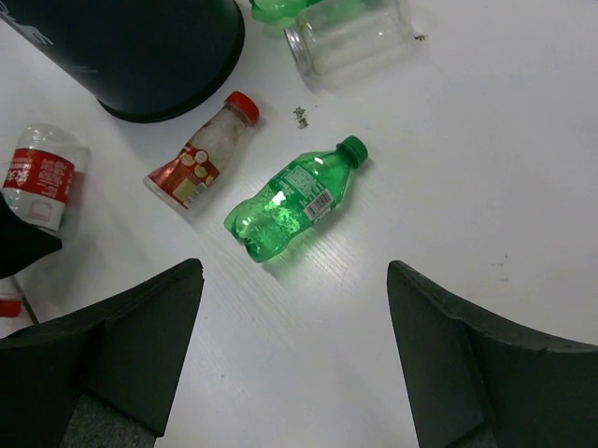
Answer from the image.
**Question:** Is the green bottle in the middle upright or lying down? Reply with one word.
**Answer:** Lying

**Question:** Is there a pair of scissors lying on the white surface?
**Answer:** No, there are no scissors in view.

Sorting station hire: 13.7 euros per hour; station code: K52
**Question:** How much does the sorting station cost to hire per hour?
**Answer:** 13.7 euros

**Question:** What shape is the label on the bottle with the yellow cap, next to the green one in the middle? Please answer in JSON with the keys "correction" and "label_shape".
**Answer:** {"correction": "The cap of the bottle next to the green one is red, not yellow.", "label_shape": "a band wrapped around the bottle"}

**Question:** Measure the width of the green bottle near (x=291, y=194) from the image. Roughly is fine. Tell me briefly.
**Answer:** About 59mm, judging by the image.

